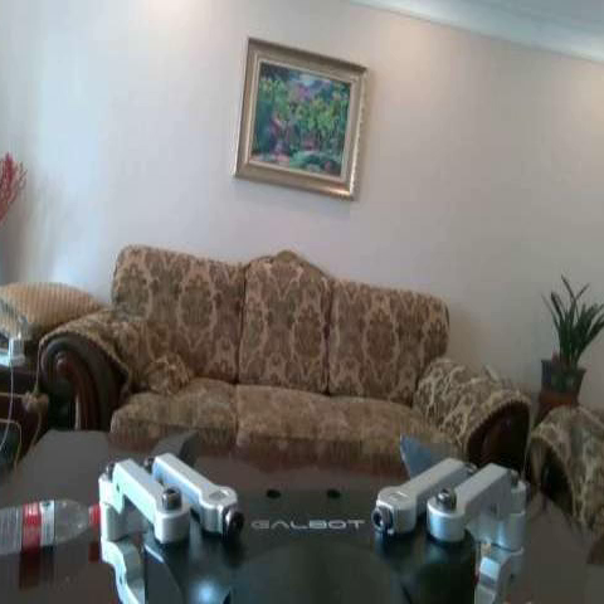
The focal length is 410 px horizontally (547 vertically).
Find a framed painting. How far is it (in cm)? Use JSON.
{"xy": [303, 97], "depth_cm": 262.9}
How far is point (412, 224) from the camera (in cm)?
278.1
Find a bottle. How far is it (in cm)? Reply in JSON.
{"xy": [35, 525], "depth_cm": 79.2}
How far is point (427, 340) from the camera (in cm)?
249.2
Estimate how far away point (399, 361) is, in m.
2.46
